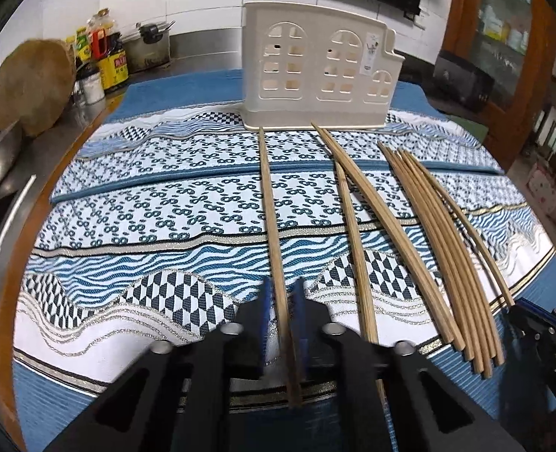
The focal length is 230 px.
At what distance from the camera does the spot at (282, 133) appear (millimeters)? Its depth is about 238 mm.
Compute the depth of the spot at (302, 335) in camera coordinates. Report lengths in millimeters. Depth: 78 mm.
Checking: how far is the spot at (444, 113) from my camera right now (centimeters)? Maybe 64.9 cm.
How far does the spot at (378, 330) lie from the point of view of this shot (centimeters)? It's about 11.5 cm away.
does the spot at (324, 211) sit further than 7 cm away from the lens Yes.
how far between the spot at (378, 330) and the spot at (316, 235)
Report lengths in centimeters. About 7.5 cm.
